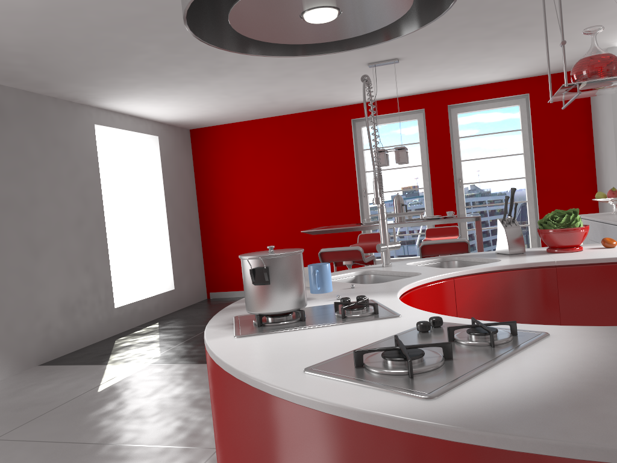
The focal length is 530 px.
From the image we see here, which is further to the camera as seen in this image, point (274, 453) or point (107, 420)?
point (107, 420)

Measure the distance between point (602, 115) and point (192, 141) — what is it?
551 centimetres

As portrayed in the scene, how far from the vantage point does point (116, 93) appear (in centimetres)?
557

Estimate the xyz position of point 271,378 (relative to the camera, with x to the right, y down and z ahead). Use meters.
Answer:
(-0.07, 0.28, 1.02)

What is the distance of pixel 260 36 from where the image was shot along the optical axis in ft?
4.57

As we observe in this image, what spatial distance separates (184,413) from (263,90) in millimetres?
3847

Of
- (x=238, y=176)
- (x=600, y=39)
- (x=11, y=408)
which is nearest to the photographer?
(x=11, y=408)

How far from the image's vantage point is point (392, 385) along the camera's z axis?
90 centimetres

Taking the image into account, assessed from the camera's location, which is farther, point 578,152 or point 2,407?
point 578,152

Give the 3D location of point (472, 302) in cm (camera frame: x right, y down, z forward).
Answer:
(69, 30, 227)

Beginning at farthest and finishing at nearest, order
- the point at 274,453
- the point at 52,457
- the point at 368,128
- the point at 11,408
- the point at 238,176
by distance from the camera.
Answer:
the point at 238,176 → the point at 11,408 → the point at 52,457 → the point at 368,128 → the point at 274,453

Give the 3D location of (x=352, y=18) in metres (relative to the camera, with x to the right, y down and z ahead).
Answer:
(0.11, -0.53, 1.33)

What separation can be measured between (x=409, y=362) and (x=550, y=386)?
0.22 meters

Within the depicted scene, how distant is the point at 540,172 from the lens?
677 centimetres

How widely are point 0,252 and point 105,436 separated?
2415 mm

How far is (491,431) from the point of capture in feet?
2.31

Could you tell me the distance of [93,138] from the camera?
600 centimetres

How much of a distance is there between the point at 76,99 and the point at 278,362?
17.7 feet

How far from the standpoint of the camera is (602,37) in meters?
5.23

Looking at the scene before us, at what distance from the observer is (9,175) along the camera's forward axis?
4854 mm

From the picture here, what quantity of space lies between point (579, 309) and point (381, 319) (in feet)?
4.12

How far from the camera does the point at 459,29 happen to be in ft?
14.9
